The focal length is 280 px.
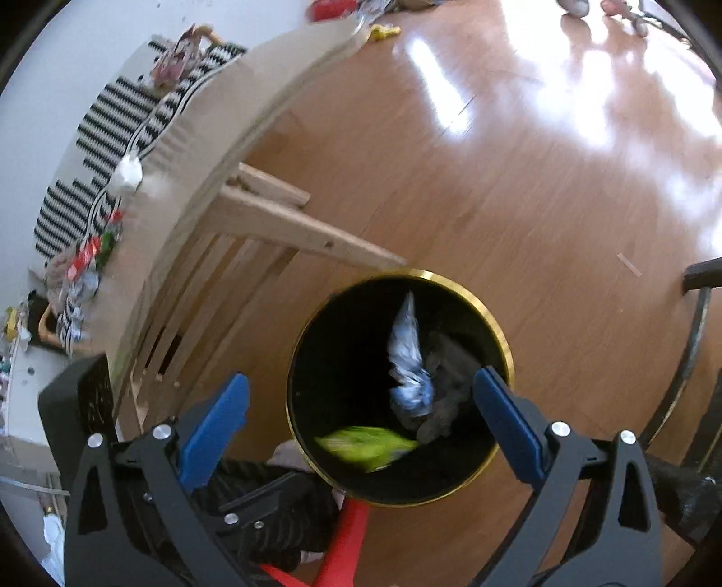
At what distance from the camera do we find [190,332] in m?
0.534

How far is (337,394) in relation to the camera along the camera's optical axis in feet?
1.296

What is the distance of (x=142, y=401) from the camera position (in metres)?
0.618

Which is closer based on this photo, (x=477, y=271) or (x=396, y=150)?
(x=477, y=271)

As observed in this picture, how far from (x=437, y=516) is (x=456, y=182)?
75.6cm

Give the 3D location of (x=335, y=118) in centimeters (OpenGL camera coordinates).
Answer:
(-10.4, 67.2, -89.5)

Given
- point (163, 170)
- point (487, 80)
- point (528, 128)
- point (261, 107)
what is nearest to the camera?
point (261, 107)

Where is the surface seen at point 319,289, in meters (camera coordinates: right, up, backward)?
(-0.104, 0.014, -0.668)

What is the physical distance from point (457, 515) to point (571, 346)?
39.9 centimetres

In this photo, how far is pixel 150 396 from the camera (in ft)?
2.036

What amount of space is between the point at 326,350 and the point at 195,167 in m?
0.272

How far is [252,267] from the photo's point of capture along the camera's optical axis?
488 mm

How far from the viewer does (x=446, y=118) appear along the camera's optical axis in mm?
685

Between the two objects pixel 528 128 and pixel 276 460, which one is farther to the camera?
pixel 528 128

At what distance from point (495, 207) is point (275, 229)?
480 millimetres

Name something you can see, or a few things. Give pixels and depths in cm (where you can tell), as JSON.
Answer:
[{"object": "green popcorn bag", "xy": [365, 444]}, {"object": "crumpled silver-blue wrapper", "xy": [411, 365]}, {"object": "striped cloth", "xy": [113, 118]}, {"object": "pale wooden table", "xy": [252, 90], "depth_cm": 21.3}]

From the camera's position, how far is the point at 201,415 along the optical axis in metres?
0.077

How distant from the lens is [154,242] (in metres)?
0.193
